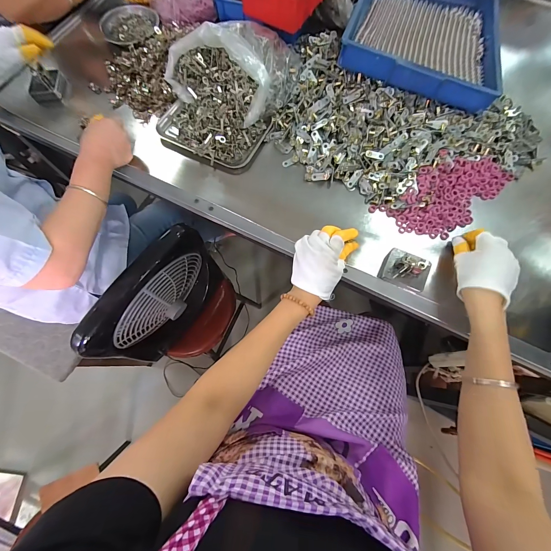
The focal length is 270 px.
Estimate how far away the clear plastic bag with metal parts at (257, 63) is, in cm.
52.2
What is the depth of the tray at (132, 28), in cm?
63.1
